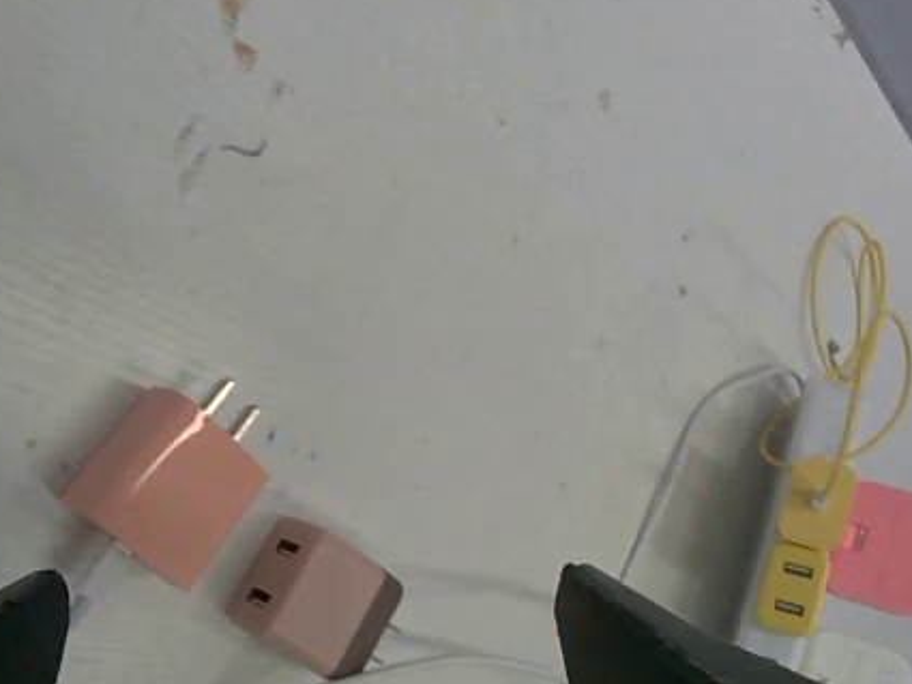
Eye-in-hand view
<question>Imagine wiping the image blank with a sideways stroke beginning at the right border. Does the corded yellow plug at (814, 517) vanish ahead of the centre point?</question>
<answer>yes</answer>
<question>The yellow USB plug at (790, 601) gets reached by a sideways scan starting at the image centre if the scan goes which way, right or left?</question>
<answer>right</answer>
